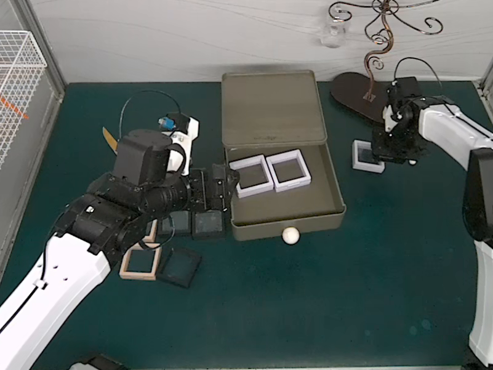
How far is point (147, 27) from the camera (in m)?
1.123
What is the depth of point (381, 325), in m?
0.837
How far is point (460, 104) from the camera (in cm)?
120.7
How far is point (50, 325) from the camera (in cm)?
45.6
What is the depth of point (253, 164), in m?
0.877
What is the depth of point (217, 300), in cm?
87.8
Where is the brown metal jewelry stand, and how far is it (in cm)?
(366, 96), 118.7 cm
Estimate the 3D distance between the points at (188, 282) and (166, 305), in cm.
7.1
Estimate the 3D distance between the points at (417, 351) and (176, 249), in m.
0.497
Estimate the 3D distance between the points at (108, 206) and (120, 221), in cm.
3.0
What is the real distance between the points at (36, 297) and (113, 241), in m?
0.090
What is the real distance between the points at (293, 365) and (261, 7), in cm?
77.7
